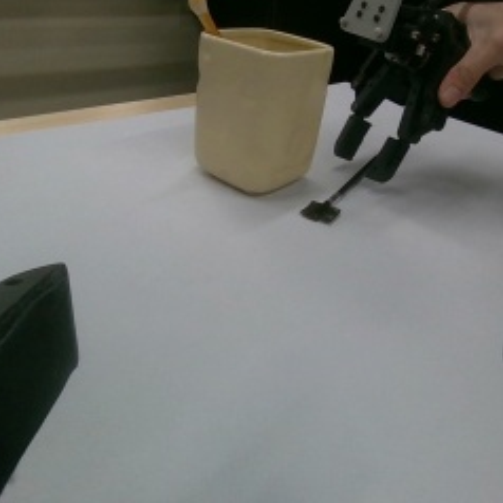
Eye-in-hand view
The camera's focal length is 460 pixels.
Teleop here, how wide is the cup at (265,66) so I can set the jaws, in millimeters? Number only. 97
